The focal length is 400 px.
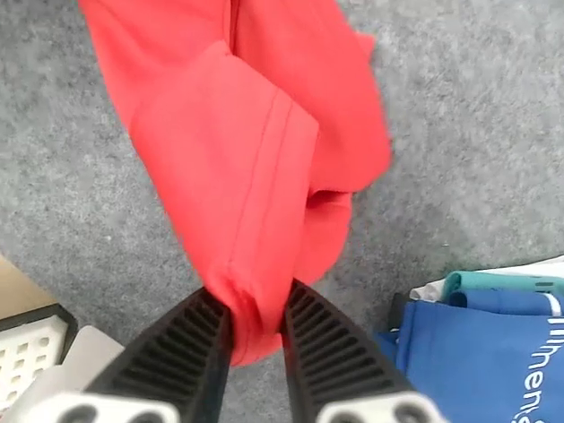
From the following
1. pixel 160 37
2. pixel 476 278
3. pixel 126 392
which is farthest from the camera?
pixel 476 278

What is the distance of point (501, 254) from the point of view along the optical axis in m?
0.278

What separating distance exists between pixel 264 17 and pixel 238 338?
13.8cm

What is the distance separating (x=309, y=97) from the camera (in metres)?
0.191

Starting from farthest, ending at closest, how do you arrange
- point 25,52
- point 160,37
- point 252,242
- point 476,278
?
point 476,278, point 25,52, point 160,37, point 252,242

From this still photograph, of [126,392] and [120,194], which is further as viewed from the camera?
[120,194]

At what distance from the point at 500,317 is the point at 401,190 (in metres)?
0.090

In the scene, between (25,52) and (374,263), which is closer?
(25,52)

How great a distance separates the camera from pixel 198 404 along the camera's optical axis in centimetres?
8.2

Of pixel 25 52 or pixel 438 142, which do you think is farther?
pixel 438 142

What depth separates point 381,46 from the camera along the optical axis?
0.766 ft

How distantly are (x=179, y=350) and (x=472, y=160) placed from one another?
0.231 meters

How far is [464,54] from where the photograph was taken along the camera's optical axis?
245 mm

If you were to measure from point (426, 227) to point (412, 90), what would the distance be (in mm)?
86

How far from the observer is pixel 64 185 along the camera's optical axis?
0.211m

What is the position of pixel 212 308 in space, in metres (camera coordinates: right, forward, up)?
(-0.019, 0.114, -0.027)

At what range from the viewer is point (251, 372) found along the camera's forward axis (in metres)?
0.254

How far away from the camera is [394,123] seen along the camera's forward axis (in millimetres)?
244

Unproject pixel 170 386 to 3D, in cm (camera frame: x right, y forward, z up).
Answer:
(-2.3, 8.3, -3.6)

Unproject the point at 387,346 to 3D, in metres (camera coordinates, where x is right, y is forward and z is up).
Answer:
(0.065, 0.249, -0.083)

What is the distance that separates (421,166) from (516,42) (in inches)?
3.83

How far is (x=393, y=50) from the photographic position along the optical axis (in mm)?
235

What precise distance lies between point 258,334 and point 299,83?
118 millimetres
